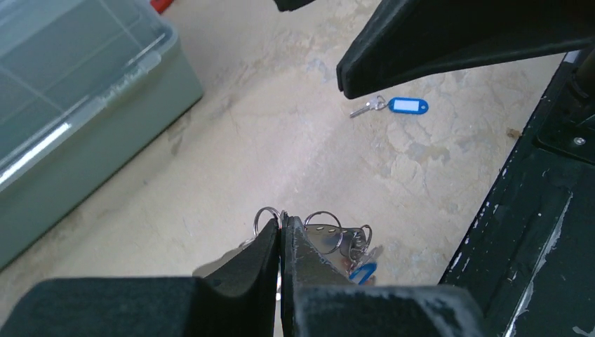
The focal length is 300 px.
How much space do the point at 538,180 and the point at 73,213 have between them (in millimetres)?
581

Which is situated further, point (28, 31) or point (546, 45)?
point (28, 31)

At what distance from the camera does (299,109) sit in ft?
1.375

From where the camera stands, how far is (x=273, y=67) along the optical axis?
46.5 centimetres

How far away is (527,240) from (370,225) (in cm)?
14.9

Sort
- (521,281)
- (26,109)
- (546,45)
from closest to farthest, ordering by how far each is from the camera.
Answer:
(546,45) → (521,281) → (26,109)

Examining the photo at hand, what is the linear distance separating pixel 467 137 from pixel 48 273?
55.1 cm

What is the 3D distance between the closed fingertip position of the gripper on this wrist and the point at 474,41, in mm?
105

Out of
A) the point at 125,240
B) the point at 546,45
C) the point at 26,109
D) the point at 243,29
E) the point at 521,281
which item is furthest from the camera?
the point at 243,29

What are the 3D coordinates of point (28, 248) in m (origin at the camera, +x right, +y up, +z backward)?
(-0.372, -0.105, -0.406)

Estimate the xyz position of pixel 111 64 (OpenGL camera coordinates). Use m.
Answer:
(-0.215, 0.120, -0.335)

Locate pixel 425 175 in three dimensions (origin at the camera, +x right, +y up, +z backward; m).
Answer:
(0.141, -0.005, -0.343)

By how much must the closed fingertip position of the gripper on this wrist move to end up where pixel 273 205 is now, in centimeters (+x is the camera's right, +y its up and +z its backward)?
(-2.6, -1.7, -21.5)

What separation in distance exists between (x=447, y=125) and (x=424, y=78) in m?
0.078

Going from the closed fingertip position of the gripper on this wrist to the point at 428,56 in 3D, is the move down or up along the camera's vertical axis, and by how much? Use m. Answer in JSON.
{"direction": "up", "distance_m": 0.060}

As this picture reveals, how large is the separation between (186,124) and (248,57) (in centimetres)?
14.7

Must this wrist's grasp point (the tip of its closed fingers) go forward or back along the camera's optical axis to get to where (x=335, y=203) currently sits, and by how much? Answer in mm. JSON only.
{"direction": "forward", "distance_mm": 201}

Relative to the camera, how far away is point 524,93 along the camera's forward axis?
0.362 m

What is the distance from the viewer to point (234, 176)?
393 mm

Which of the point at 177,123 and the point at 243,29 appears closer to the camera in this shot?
the point at 177,123

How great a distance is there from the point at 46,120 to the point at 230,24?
331mm

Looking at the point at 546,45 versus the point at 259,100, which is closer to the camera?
the point at 546,45

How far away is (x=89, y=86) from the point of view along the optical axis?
33.3cm

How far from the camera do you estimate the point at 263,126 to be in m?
0.419

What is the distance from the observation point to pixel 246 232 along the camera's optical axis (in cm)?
35.6

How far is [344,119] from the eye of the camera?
39.7 centimetres

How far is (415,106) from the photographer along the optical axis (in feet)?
1.251
